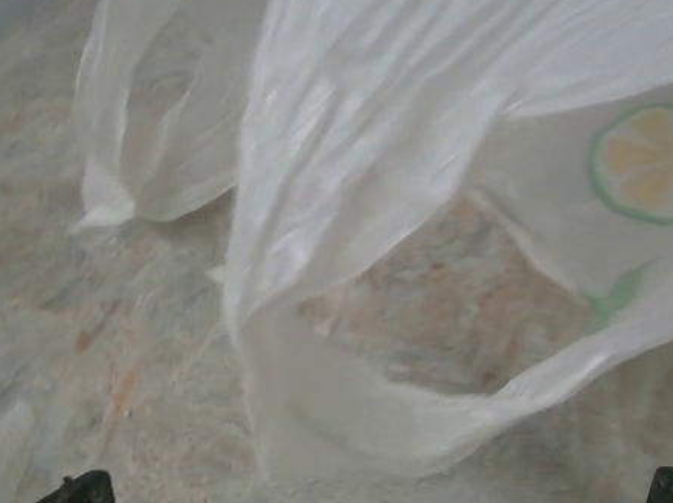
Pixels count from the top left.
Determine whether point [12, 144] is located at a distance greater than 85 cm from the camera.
Nope

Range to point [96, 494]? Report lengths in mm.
89 mm

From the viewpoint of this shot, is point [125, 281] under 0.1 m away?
Nope

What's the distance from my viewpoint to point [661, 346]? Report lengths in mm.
193 mm

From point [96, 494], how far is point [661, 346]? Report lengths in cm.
17.9 cm

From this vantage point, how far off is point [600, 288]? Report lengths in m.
0.212 m

